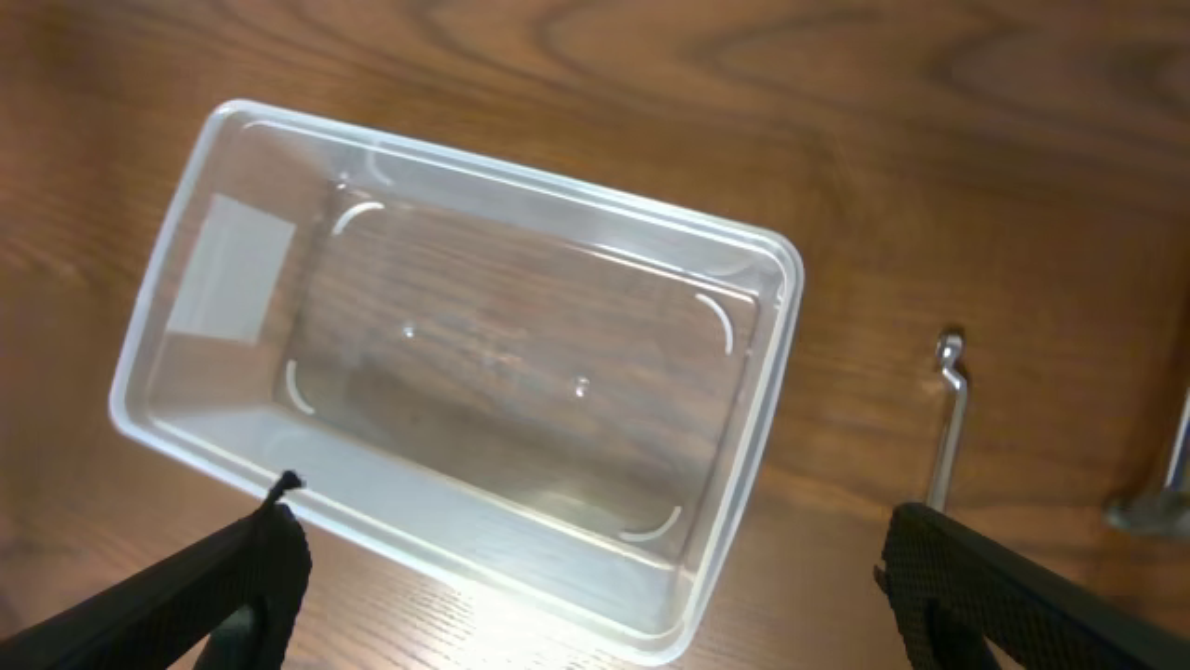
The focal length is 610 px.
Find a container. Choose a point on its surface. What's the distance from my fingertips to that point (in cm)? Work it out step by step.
Where the fingertips would meet: at (588, 554), depth: about 9.5 cm
Container: at (449, 328), depth: about 38.1 cm
Forward = object depth - fingertip depth = 38.1 - 9.5 = 28.6 cm
Right of the fingertips: about -8.8 cm
Down from the fingertips: about -3.7 cm
Straight-line distance = sqrt(forward^2 + right^2 + down^2) = sqrt(28.6^2 + (-8.8)^2 + (-3.7)^2) = 30.2 cm
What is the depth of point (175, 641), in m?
0.07
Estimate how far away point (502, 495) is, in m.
0.36
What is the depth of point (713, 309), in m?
0.35
